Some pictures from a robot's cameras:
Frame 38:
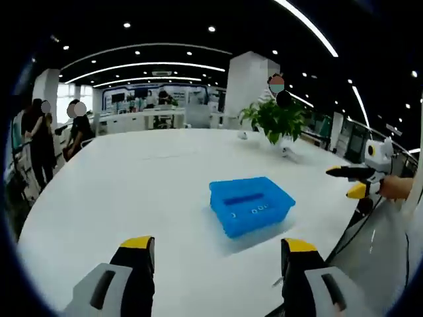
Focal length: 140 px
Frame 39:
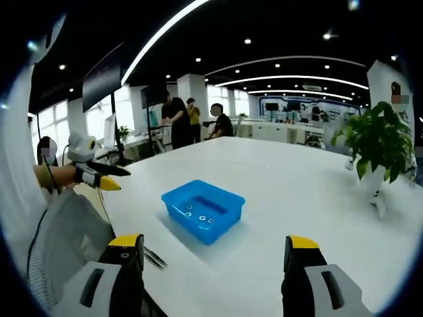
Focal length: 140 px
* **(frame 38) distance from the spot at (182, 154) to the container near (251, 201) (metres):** 0.360
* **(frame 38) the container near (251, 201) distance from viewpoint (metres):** 0.345
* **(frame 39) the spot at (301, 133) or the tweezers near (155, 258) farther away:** spot at (301, 133)
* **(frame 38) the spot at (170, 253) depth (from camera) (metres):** 0.193
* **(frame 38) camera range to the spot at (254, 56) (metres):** 2.311
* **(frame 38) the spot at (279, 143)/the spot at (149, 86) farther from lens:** spot at (149, 86)
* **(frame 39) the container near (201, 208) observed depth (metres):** 0.350
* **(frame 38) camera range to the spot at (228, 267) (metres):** 0.185
